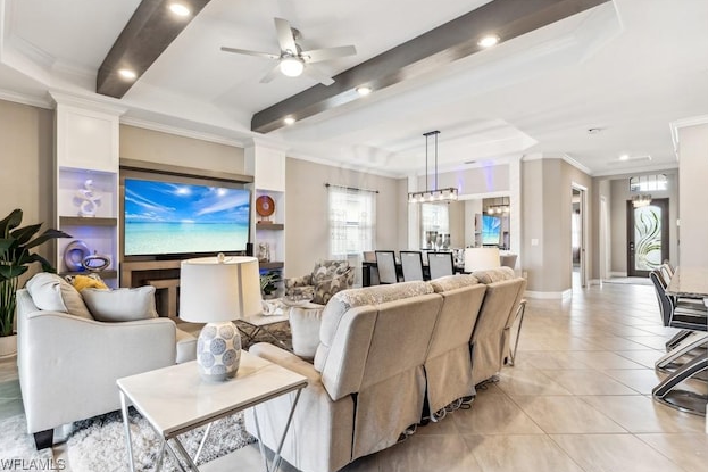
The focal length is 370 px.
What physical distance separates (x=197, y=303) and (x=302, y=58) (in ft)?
7.42

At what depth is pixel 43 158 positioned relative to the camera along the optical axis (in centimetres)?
411

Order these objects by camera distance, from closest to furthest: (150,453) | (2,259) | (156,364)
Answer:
(150,453)
(156,364)
(2,259)

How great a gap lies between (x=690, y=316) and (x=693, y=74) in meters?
2.34

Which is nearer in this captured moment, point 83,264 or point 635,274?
point 83,264

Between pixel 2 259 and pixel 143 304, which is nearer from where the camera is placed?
pixel 143 304

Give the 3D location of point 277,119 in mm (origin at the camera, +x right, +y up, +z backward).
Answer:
(-1048, 1591, -5017)

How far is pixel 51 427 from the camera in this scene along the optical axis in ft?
6.94

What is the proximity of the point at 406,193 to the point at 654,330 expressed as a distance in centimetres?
535

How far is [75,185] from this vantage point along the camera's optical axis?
4259mm

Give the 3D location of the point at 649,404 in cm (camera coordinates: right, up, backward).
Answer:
(221, -126, -277)

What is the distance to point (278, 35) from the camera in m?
2.83

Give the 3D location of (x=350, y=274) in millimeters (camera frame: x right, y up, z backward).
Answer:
(-52, -552, -5231)

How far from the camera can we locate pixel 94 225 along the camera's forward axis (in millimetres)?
4270

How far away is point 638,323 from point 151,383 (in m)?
6.12

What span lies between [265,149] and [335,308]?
4680mm

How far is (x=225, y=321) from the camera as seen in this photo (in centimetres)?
169

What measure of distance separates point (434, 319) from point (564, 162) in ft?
21.4

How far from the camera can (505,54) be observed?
3.68 metres

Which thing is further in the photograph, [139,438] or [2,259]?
[2,259]

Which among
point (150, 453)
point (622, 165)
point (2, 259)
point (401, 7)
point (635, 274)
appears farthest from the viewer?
point (635, 274)

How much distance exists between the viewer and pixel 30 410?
2062 millimetres

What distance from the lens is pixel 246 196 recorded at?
18.8 feet
